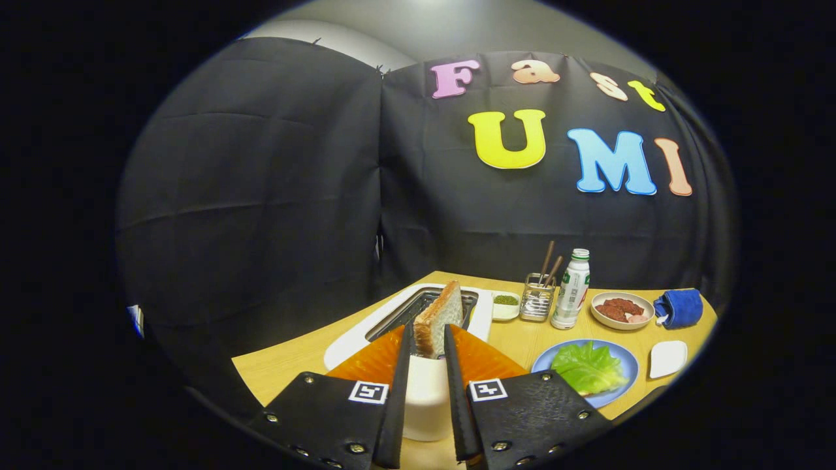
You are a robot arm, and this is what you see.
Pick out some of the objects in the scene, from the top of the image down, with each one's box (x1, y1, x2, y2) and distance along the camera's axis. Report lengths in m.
1. colorful foam letter: [468, 109, 546, 169]; 0.740 m
2. white bottle: [551, 249, 590, 330]; 0.343 m
3. metal wire basket: [520, 273, 556, 322]; 0.430 m
4. small white dish: [492, 291, 521, 321]; 0.467 m

